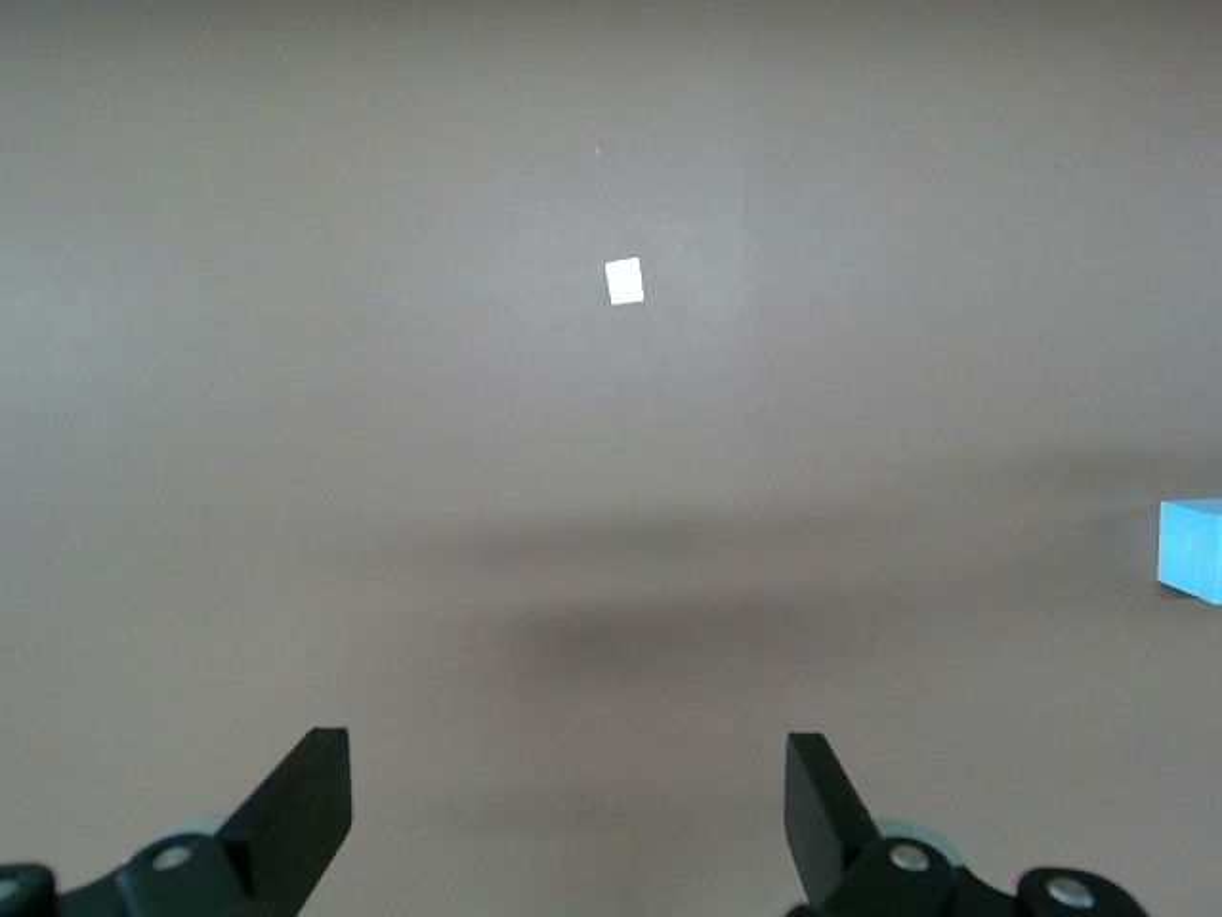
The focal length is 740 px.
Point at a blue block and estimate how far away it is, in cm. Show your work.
Position in the image: (1190, 524)
Edges: (1189, 501), (1189, 593)
Span in pixels = 593 − 501 = 92 px
Real span ≈ 6.5 cm
Depth = focal length × real span ÷ span in pixels = 740 × 6.5 ÷ 92 = 52.3 cm
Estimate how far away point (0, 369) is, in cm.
56.2
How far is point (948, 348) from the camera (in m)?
0.527
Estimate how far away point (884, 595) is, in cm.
55.6
